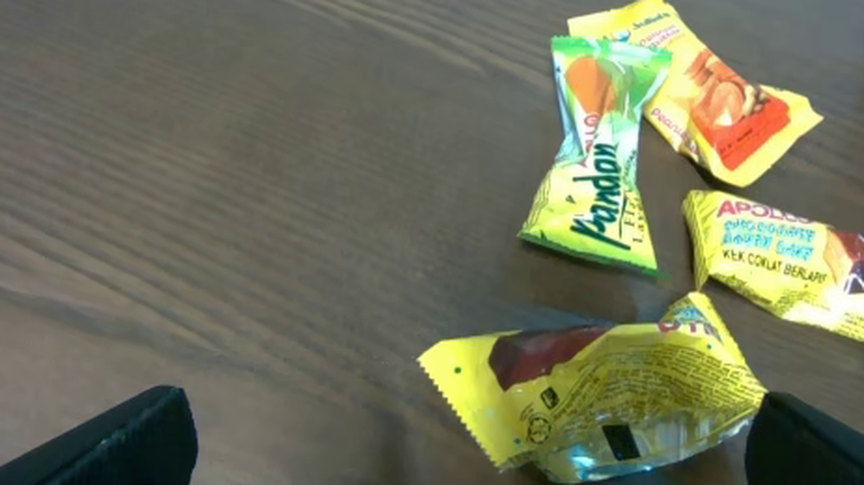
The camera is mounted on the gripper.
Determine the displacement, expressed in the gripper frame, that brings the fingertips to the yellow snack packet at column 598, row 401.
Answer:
4.0 cm to the right, then 6.0 cm down, then 6.7 cm forward
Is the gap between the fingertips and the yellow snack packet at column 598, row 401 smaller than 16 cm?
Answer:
Yes
